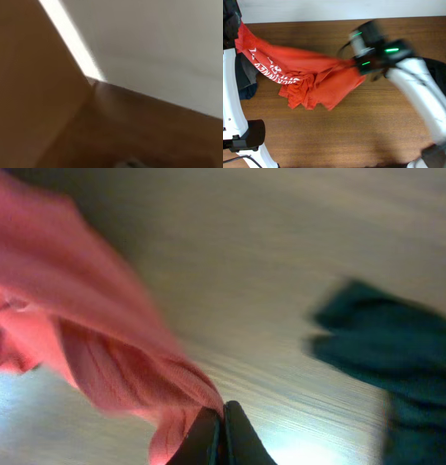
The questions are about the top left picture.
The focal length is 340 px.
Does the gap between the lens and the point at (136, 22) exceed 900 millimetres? no
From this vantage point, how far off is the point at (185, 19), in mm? 477 millimetres
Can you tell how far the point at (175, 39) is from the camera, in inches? 20.6 inches
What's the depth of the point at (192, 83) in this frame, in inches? 23.2 inches
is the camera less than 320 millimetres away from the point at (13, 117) no
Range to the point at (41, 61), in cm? 65.6 centimetres
